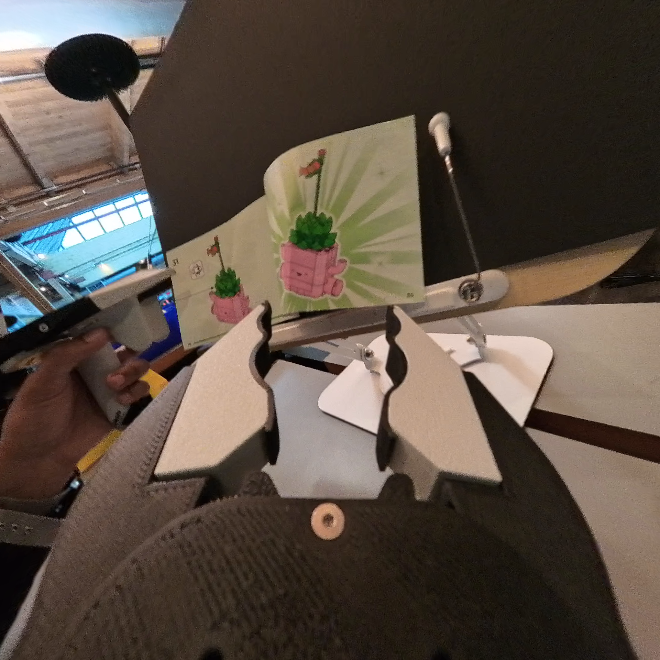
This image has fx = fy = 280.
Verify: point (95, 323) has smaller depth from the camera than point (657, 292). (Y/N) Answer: Y
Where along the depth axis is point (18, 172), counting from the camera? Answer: 416 cm
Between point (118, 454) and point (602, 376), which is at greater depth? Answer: point (602, 376)
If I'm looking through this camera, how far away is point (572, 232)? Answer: 12 cm
